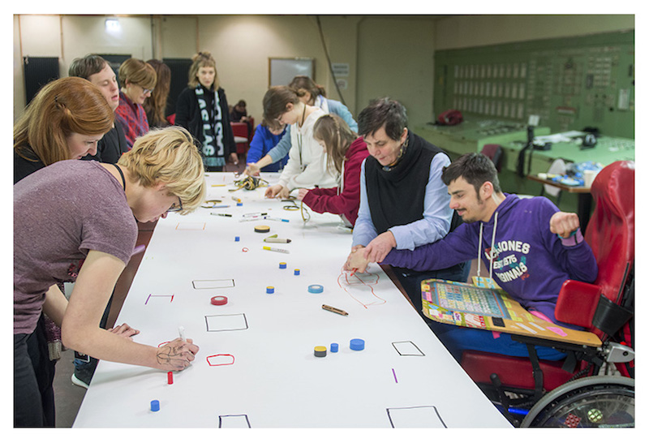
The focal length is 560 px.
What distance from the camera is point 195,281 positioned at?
2182mm

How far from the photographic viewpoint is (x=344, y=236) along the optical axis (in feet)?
9.38

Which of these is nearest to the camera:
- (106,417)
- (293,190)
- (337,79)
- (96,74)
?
(106,417)

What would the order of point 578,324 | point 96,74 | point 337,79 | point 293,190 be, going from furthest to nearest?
point 337,79
point 293,190
point 96,74
point 578,324

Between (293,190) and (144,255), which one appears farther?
(293,190)

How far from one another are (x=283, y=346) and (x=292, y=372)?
154 mm

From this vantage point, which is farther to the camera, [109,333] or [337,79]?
[337,79]

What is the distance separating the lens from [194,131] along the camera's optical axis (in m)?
5.02

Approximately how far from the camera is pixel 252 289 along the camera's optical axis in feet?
6.89

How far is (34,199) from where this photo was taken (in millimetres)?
1271

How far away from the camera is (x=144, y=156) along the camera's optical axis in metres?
1.43

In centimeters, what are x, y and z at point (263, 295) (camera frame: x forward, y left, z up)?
(204, 22, -27)

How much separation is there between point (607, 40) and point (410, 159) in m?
4.42

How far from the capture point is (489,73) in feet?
27.2

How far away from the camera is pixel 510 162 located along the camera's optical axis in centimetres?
588

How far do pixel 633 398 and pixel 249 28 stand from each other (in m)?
9.06

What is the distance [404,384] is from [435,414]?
0.14 meters

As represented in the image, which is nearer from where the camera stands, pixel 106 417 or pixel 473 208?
pixel 106 417

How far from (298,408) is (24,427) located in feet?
2.22

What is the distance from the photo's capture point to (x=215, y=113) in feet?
16.4

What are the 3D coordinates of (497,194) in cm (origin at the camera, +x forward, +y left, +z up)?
(216, -67, 11)

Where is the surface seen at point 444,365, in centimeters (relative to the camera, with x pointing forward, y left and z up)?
(155, -33, -40)

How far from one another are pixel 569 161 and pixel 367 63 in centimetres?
584
